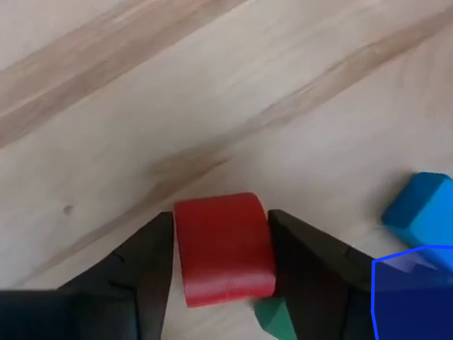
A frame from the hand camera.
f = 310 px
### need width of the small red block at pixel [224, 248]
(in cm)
2.7 cm.

